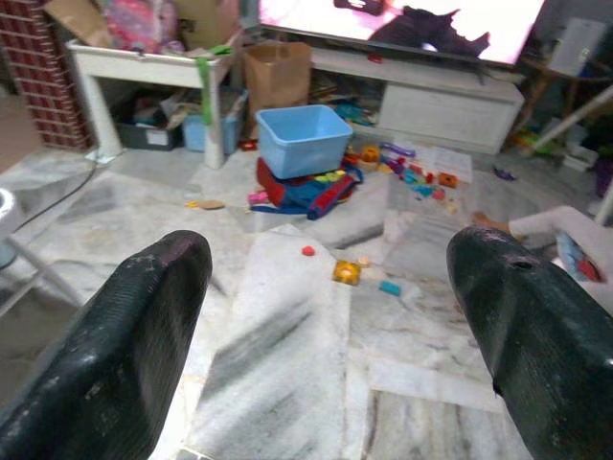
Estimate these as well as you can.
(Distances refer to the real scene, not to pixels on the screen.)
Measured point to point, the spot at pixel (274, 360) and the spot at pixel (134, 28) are 105.1 centimetres apart.
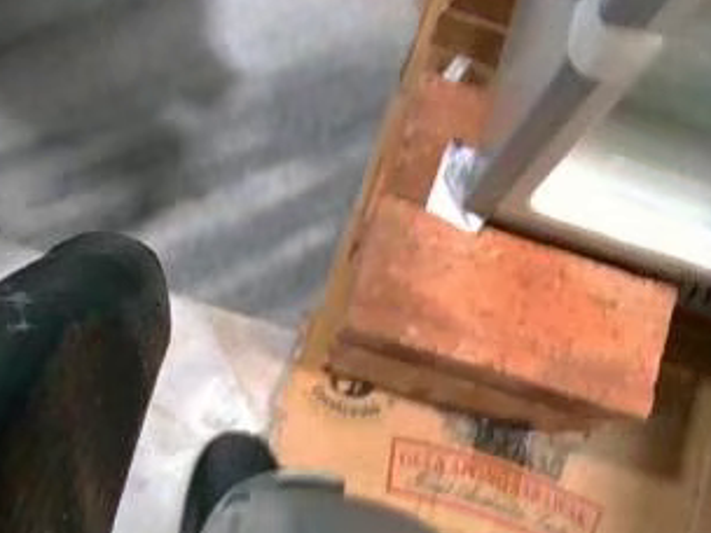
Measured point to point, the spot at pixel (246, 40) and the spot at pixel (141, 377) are 73.8 centimetres apart.
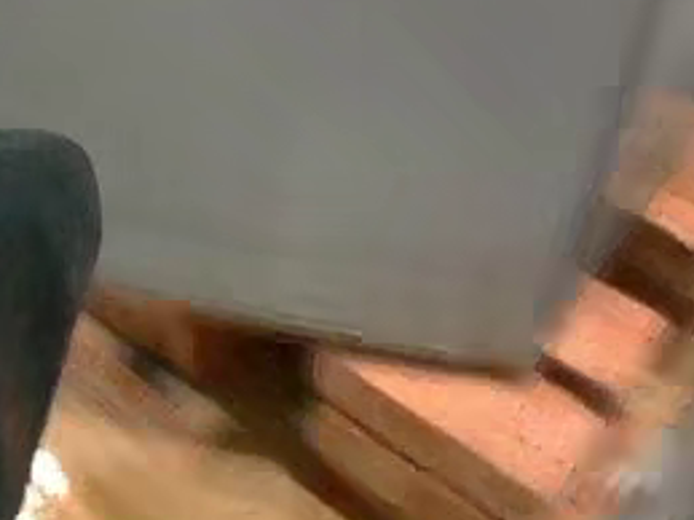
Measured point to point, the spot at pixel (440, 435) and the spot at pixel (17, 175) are 71.6 centimetres apart.
